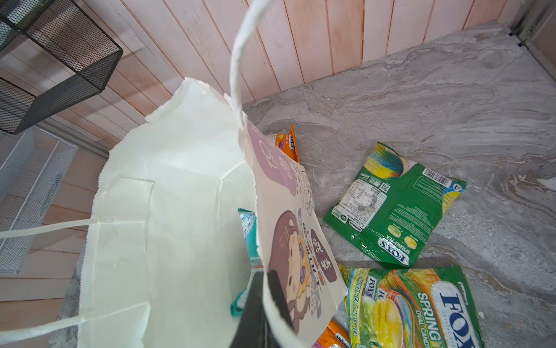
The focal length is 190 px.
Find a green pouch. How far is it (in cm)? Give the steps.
Pixel: (396, 201)
Edges: (361, 250), (420, 164)
Span in the image = √((420 - 361)² + (250 - 164)²) = 104 px
Actual span ≈ 15.9 cm
Depth = focal length · actual span / span in the image = 190 · 15.9 / 104 = 29.0 cm
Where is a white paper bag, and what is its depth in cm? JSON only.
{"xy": [195, 166], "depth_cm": 26.3}
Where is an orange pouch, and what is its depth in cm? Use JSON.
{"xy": [284, 141], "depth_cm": 41.9}
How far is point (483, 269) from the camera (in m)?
0.259
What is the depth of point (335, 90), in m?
0.464
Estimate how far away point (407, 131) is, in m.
0.363
